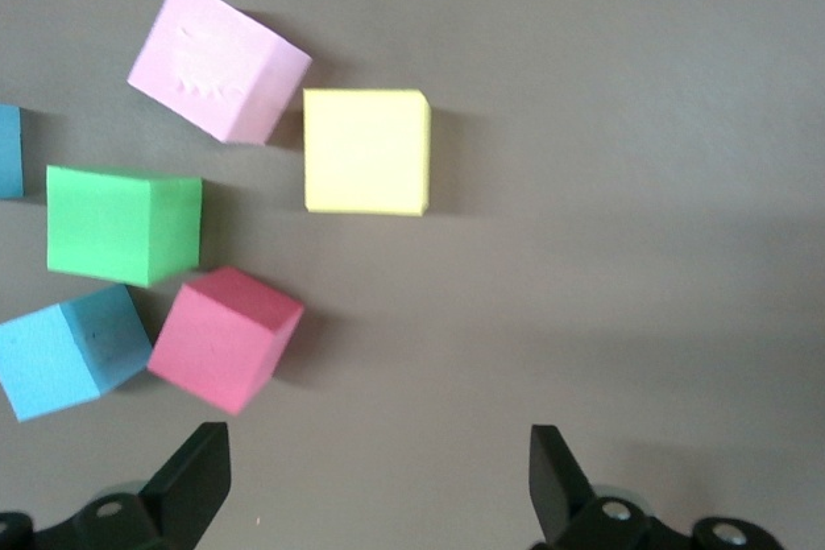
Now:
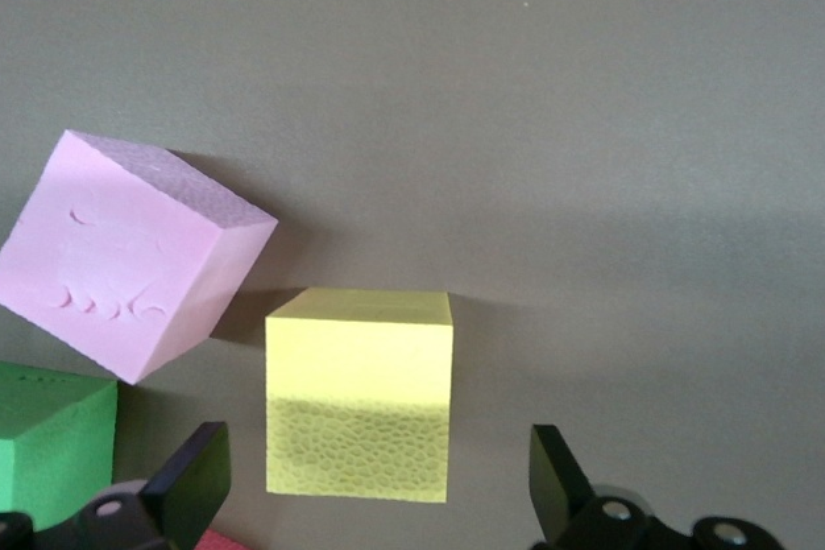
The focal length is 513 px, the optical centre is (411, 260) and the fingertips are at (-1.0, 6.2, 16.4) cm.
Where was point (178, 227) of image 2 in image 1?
[248, 34]
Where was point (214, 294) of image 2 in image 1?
[270, 97]
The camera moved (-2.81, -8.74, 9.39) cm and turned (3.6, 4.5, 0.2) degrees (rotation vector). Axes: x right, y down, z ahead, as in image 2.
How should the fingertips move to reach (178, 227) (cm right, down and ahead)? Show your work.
In image 1: (248, 34)
Lens distortion: small
Without the rotation = (248, 34) rotated by (-3.6, -4.5, -0.2) degrees = (206, 66)
Parallax in y = 66 − 227 = -161 px
Pixels from centre = 66 − 260 = -194 px
Depth = (focal length × move down − pixels from centre × move ahead) / parallax = (513 × (-8.74) − (-194) × 9.39) / (-161) = (-4483.62 − (-1821.66)) / (-161) = -2661.96 / (-161) = 16.5 cm
Right of the camera = (x − centre x) × depth / focal length = (178 − 411) × 16.5 / 513 = -7.5 cm
Down from the camera = (y − centre y) × depth / focal length = (227 − 260) × 16.5 / 513 = -1.1 cm
Offset = (right, down, depth) − fingertips = (-7.5, -1.1, 16.5) − (-1.0, 6.2, 16.4) = (-6.5, -7.3, 0.1) cm
Between the fingers? no
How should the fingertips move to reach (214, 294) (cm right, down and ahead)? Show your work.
In image 1: (270, 97)
Lens distortion: small
Without the rotation = (270, 97) rotated by (-3.6, -4.5, -0.2) degrees = (228, 129)
Parallax in y = 129 − 294 = -165 px
Pixels from centre = 129 − 260 = -131 px
Depth = (focal length × move down − pixels from centre × move ahead) / parallax = (513 × (-8.74) − (-131) × 9.39) / (-165) = (-4483.62 − (-1230.09)) / (-165) = -3253.53 / (-165) = 19.7 cm
Right of the camera = (x − centre x) × depth / focal length = (214 − 411) × 19.7 / 513 = -7.6 cm
Down from the camera = (y − centre y) × depth / focal length = (294 − 260) × 19.7 / 513 = 1.3 cm
Offset = (right, down, depth) − fingertips = (-7.6, 1.3, 19.7) − (-1.0, 6.2, 16.4) = (-6.6, -4.9, 3.3) cm
Between the fingers? no
